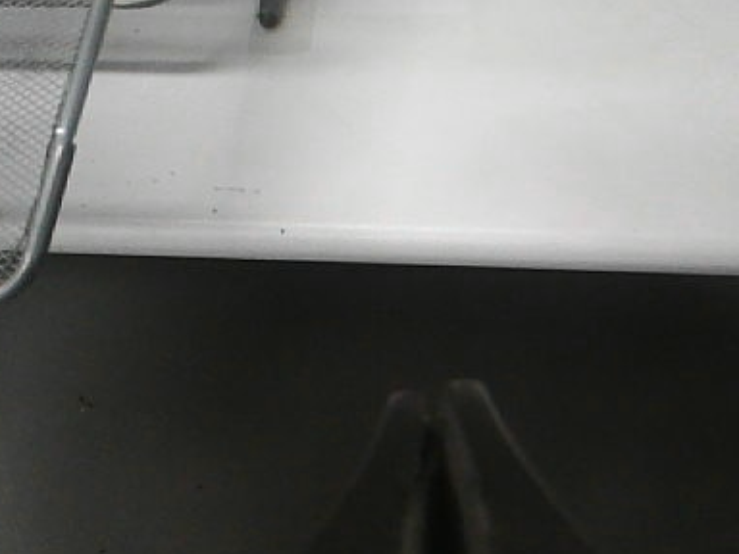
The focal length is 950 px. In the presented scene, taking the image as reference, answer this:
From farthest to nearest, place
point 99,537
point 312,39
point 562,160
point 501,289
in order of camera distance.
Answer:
point 99,537, point 501,289, point 312,39, point 562,160

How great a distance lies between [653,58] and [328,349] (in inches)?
26.21

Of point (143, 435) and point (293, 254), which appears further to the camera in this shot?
point (143, 435)

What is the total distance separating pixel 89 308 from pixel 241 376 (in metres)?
0.186

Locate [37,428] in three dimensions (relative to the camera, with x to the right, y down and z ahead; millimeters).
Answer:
(-361, 163, 1082)

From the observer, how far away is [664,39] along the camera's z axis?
423mm

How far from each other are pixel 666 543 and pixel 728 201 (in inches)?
24.53

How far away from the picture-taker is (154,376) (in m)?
1.085

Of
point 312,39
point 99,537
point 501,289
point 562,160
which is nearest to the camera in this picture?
point 562,160

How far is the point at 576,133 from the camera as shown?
16.01 inches

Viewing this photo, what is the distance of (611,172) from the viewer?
396 millimetres

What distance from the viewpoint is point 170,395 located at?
3.525 feet

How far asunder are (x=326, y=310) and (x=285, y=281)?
0.173ft

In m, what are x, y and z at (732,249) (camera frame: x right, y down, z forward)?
(0.146, -0.011, 0.376)

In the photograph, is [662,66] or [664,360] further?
[664,360]

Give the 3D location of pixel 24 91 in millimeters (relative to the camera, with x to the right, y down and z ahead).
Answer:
(-161, -87, 451)

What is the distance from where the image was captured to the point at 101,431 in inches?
42.08

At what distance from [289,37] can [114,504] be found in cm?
72.3

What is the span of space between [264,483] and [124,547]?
0.154 metres

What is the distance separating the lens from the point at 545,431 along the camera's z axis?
96.2 centimetres

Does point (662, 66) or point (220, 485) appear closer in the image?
point (662, 66)

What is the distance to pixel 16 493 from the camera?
41.71 inches

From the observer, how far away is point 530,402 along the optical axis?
0.970 m
